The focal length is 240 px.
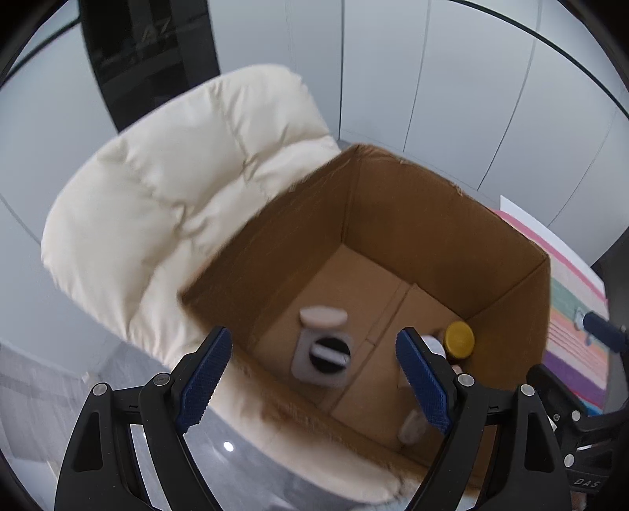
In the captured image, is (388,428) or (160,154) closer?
(160,154)

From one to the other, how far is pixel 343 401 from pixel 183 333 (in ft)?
0.777

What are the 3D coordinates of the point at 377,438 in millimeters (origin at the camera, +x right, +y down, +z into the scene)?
(94, 247, 275)

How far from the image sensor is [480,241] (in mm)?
253

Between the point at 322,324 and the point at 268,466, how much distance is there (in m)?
0.605

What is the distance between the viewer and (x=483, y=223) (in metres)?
0.235

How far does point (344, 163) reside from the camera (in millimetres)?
283

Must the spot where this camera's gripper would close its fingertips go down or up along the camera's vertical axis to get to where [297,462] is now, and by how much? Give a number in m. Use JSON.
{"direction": "down", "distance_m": 0.161}

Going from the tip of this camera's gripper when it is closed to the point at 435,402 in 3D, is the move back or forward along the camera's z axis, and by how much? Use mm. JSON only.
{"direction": "back", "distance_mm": 63}

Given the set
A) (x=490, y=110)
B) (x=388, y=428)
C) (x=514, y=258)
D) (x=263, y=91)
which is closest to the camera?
(x=514, y=258)

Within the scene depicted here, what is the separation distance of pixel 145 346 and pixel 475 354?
445mm

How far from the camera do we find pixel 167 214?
0.912ft

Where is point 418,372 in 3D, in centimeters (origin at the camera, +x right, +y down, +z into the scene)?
(4.3, 4.4, 8.6)

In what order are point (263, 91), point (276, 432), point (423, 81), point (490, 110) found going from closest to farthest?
point (276, 432) < point (263, 91) < point (490, 110) < point (423, 81)

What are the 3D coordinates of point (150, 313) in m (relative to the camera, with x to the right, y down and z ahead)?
(-0.196, 0.057, 0.242)

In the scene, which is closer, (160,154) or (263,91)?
(160,154)

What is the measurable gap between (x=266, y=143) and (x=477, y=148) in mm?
1077

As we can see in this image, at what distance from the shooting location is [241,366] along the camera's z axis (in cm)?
14.2

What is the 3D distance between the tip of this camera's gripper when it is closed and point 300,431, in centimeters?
16.2

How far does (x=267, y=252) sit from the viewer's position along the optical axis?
25.9cm

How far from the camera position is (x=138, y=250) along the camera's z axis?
0.232 metres

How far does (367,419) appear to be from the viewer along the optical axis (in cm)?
29.2

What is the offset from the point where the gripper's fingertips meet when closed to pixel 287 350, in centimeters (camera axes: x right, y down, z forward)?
(-3.7, 9.2, 21.9)

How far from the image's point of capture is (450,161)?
3.375 ft

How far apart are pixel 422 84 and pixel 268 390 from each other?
1270 mm

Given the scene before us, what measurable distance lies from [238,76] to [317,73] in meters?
0.853

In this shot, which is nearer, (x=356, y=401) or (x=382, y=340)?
(x=356, y=401)
